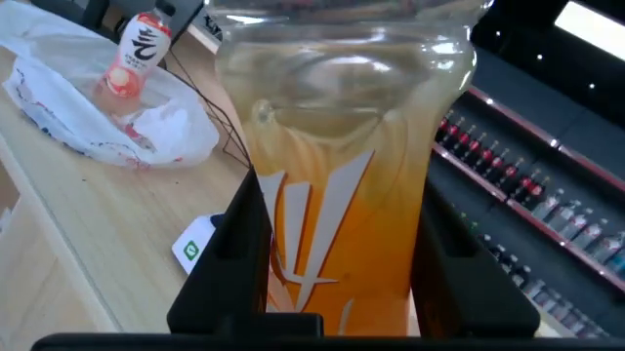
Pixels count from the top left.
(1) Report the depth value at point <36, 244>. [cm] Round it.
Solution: Point <36, 244> sits about 31cm away.
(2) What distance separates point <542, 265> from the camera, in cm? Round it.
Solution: Approximately 173cm.
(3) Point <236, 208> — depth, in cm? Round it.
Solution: I'd estimate 9cm.
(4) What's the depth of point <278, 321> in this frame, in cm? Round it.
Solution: Roughly 6cm from the viewpoint.
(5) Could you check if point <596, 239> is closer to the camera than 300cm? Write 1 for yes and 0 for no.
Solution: 1
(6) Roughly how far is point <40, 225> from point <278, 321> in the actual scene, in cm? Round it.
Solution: Approximately 34cm.
